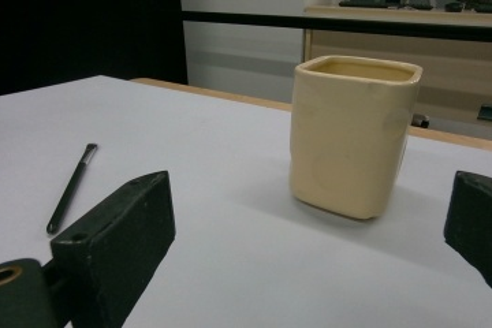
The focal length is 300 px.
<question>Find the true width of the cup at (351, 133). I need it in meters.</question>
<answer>Probably around 0.080 m.</answer>
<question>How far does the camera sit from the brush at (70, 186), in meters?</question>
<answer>Roughly 0.255 m from the viewpoint.</answer>
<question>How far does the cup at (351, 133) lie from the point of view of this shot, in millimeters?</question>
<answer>About 195 mm.</answer>
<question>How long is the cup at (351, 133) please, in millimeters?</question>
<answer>129 mm end to end.</answer>
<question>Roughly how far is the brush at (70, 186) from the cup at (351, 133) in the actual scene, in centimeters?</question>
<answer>24.0 cm or so.</answer>
